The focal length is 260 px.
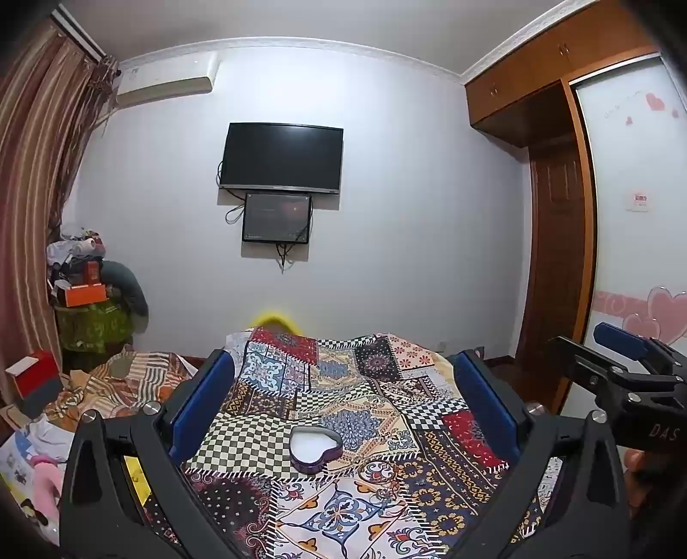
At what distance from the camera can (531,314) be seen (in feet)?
6.12

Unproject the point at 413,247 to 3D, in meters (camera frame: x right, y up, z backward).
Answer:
(0.471, 0.201, -1.759)

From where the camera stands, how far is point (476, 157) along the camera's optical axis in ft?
5.91

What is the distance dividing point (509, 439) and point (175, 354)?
1199 mm

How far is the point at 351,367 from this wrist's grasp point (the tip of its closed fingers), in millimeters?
835

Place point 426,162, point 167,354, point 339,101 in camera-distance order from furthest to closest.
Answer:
1. point 426,162
2. point 339,101
3. point 167,354

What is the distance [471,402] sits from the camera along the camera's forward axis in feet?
0.30

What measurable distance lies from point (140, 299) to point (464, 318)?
2.35 m

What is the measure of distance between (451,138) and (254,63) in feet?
5.24

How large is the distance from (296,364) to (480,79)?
2.36 metres

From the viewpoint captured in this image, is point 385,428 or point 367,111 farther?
point 367,111

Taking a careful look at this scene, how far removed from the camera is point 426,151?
67.07 inches

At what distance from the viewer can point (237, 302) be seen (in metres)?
1.56

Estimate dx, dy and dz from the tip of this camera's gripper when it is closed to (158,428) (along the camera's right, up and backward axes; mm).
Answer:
(-59, -13, 73)

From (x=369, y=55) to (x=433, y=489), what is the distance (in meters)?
2.39

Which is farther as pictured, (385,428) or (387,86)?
(387,86)

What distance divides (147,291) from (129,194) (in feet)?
2.28

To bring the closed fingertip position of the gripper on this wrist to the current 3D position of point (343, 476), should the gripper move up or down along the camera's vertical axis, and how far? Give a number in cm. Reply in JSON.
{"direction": "down", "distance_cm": 29.4}

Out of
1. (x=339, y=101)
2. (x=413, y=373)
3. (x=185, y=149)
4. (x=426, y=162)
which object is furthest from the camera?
(x=426, y=162)

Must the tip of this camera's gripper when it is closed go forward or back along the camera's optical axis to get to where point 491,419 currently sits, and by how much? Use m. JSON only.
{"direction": "back", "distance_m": 0.055}

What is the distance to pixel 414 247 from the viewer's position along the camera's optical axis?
5.782 feet

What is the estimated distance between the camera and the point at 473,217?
1842mm

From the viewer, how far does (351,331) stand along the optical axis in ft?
5.71

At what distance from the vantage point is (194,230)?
1451 millimetres

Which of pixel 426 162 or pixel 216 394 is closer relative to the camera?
pixel 216 394

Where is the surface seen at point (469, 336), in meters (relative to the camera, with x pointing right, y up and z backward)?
(1.034, -0.494, -1.965)

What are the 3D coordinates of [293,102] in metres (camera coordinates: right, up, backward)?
(-0.340, 1.171, -1.476)
